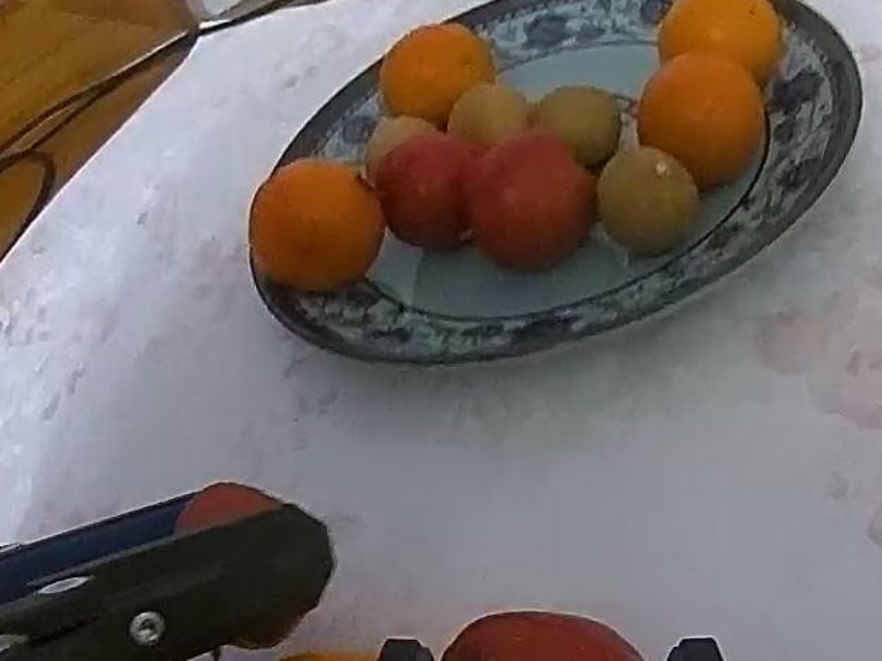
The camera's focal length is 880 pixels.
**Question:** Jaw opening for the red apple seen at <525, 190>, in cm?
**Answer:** 3.0 cm

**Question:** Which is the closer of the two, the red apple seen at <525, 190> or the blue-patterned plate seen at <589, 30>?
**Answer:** the red apple

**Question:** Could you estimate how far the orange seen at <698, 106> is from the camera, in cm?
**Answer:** 19.5 cm

